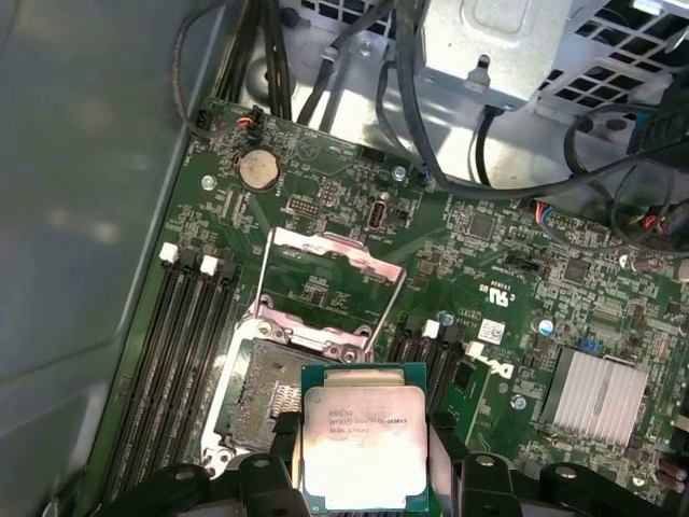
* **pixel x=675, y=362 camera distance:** 24 centimeters.
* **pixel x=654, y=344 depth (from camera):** 24 centimeters.
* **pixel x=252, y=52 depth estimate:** 24 centimeters.
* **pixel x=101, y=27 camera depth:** 13 centimeters.
